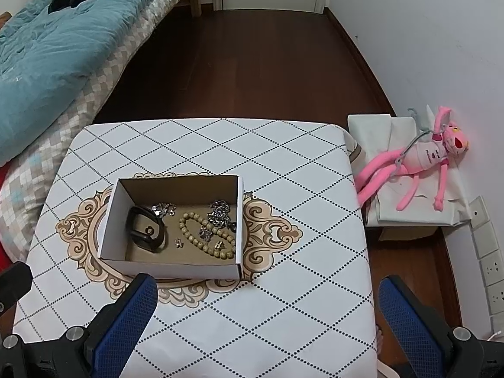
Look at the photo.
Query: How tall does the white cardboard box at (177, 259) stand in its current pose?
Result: 0.068 m.
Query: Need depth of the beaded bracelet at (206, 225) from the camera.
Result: 0.369 m.
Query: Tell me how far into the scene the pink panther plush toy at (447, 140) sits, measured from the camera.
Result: 0.641 m.
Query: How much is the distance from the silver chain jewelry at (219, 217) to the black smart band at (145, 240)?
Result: 0.110 m.
